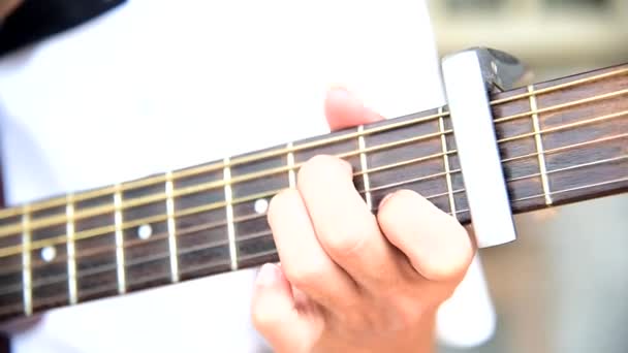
how wide would u say the fret wire at x=539, y=147 is
(Unit: centimetres) Number only.
0.2
Work out how long the fret wire at x=539, y=147 is. (Unit: centimetres) Number only.
4.4
What depth would a depth sensor at the camera report for the fret wire at x=539, y=147? (Unit: centimetres) Number only.
39.4
